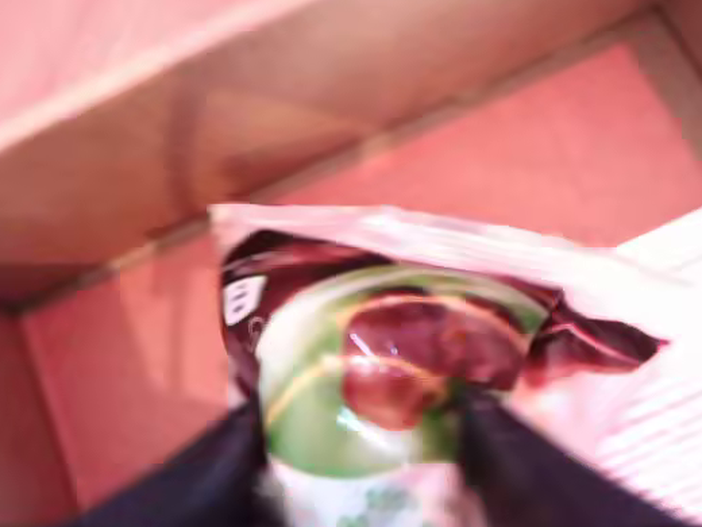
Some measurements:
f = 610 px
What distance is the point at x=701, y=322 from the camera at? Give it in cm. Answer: Roughly 15.2 centimeters.
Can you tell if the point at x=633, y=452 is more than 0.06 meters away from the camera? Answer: yes
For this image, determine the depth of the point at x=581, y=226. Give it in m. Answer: Maybe 0.160 meters.
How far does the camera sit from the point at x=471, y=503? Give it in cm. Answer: It's 10.8 centimeters away.
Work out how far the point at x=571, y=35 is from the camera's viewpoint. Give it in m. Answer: The depth is 0.165 meters.
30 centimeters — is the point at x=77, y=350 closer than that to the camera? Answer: yes
